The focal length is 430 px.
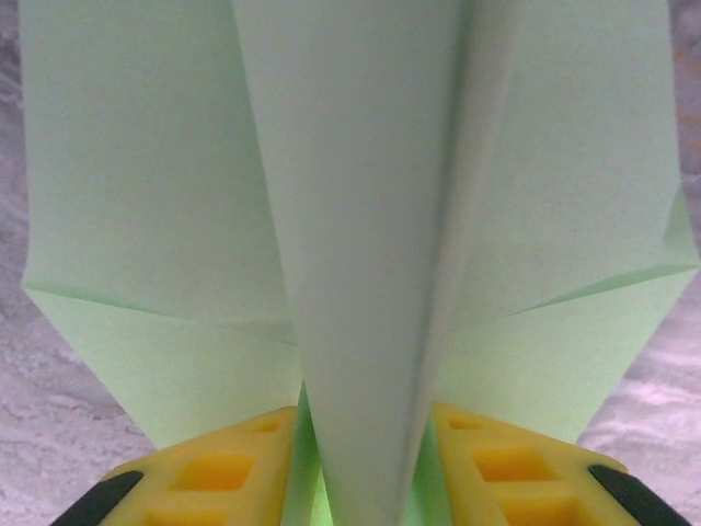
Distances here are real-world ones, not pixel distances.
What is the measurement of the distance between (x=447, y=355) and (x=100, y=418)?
0.08 meters

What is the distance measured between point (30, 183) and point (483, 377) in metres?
0.10

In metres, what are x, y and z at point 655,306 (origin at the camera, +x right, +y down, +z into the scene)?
(0.059, 0.008, 0.084)

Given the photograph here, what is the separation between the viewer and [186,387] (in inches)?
3.51

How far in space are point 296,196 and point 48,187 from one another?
46mm

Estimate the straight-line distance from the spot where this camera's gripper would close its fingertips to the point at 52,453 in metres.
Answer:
0.07

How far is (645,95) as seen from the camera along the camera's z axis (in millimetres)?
74

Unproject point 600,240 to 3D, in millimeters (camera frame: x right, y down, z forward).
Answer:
(46, -4, 81)

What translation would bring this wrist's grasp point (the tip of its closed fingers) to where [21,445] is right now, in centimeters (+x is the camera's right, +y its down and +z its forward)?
(-7.5, 0.5, 0.1)

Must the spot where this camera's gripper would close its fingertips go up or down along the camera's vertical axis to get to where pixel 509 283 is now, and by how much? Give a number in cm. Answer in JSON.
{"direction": "up", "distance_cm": 3.1}

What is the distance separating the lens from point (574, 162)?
0.252 feet

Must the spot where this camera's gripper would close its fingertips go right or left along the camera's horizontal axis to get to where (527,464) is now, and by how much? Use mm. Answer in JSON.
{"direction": "right", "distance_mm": 27}

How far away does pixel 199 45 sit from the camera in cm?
7.2

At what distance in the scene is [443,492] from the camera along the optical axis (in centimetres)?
6.5

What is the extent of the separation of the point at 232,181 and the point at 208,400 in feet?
0.15

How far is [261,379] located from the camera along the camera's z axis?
8.9cm

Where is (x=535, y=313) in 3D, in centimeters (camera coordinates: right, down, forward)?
(3.5, 1.0, 8.5)

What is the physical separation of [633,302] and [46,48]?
11.7 cm

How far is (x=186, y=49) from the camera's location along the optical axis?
7.2 cm

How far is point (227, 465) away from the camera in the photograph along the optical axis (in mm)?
70

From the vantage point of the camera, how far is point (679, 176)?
7.8 centimetres

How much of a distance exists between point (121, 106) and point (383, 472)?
0.266 feet
